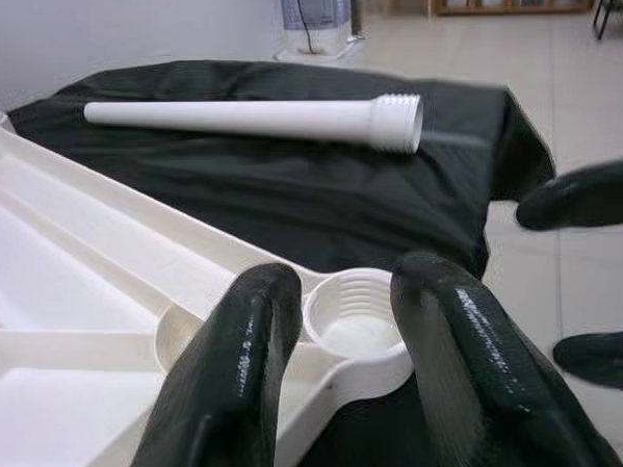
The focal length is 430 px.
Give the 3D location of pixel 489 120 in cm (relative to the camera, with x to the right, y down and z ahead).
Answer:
(14.8, -9.5, 35.6)

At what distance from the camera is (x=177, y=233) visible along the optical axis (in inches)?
10.15

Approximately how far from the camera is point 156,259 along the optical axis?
0.806 feet

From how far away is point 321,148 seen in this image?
358 millimetres

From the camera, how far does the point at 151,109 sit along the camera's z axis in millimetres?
428

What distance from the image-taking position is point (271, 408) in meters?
0.071

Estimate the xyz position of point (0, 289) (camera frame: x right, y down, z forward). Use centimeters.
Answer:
(-18.4, 3.3, 24.8)

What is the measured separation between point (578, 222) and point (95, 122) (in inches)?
18.37

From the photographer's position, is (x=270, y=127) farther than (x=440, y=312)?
Yes

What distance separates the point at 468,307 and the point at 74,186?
1.077ft

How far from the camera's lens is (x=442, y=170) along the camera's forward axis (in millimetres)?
307

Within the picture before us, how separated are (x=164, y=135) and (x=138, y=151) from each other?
0.116 ft

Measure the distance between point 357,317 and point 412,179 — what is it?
0.150 meters

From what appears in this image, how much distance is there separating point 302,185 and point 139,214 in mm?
115

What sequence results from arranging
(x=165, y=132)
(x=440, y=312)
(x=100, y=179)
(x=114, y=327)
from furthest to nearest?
(x=165, y=132), (x=100, y=179), (x=114, y=327), (x=440, y=312)

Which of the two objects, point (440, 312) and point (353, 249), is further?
point (353, 249)

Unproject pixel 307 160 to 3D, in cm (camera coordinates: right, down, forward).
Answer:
(-0.3, -5.9, 34.6)

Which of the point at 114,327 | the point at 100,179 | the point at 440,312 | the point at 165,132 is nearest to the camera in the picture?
the point at 440,312

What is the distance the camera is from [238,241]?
9.42 inches

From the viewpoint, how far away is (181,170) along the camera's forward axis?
1.179 feet

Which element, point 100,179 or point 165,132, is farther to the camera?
point 165,132

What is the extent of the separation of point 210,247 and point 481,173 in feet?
0.627

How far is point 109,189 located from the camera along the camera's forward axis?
0.968 ft
